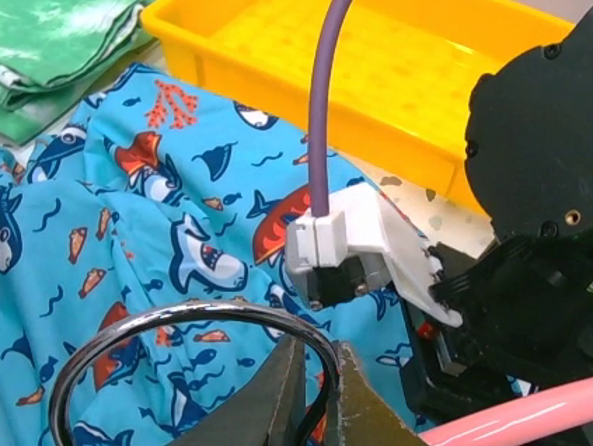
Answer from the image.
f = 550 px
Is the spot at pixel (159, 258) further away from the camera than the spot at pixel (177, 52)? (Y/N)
N
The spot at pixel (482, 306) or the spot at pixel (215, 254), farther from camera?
the spot at pixel (215, 254)
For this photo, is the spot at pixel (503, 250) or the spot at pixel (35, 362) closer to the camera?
the spot at pixel (503, 250)
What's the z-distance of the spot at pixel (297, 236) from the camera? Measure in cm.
21.8 centimeters
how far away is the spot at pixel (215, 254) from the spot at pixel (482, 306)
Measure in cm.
20.0 centimeters
